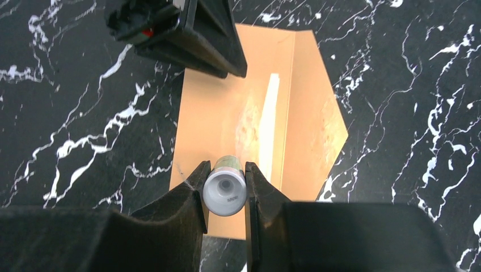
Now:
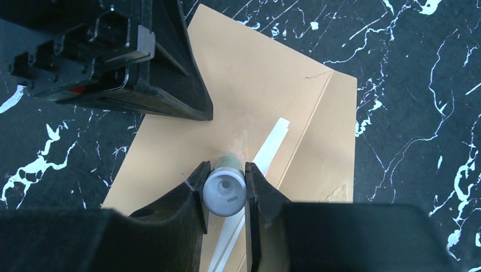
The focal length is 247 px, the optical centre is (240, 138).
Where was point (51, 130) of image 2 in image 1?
[139, 87]
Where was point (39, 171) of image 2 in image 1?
[130, 116]
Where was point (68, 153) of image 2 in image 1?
[150, 103]
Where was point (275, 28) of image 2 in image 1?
[291, 18]
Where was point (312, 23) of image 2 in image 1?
[316, 14]
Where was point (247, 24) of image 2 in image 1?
[271, 16]
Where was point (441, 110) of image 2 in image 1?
[412, 71]
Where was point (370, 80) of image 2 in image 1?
[359, 51]
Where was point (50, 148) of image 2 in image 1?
[137, 100]
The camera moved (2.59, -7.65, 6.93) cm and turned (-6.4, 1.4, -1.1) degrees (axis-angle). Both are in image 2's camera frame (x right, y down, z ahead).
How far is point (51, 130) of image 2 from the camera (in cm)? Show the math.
Match in image 1: (139, 87)
Lens distortion: small
Corrected for the turn = (139, 87) rotated by (6.4, -1.4, 1.1) degrees = (130, 55)
Shift in x = 130 - 51 = 79 px
Pixels from centre = 130 - 240 = -110 px
Depth = (focal length × move right - pixels from centre × move ahead) / shift = (247 × 2.59 - (-110) × 6.93) / 79 = (639.73 - (-762.3)) / 79 = 1402.03 / 79 = 17.7 cm
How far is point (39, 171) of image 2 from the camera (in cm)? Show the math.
Match in image 1: (130, 116)
Lens distortion: small
Corrected for the turn = (130, 116) rotated by (6.4, -1.4, 1.1) degrees = (121, 85)
Shift in y = 85 - 171 = -86 px
Pixels from centre = 85 - 138 = -53 px
Depth = (focal length × move down - pixels from centre × move ahead) / shift = (247 × (-7.65) - (-53) × 6.93) / (-86) = (-1889.55 - (-367.29)) / (-86) = -1522.26 / (-86) = 17.7 cm
